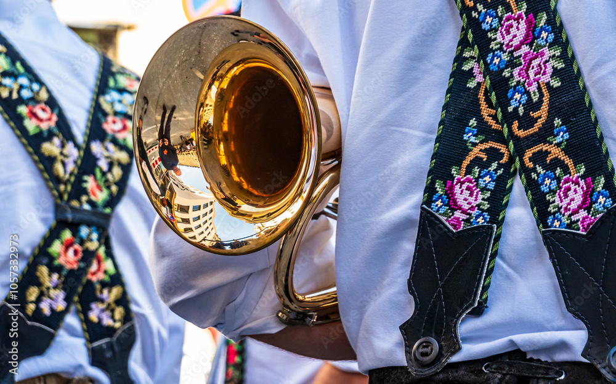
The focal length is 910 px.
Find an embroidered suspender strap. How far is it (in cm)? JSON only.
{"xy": [456, 219], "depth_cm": 61.7}
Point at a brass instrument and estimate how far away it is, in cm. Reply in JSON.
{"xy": [236, 149], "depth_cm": 72.3}
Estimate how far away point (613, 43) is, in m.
0.571
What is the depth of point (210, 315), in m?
0.767
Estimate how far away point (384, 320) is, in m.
0.642
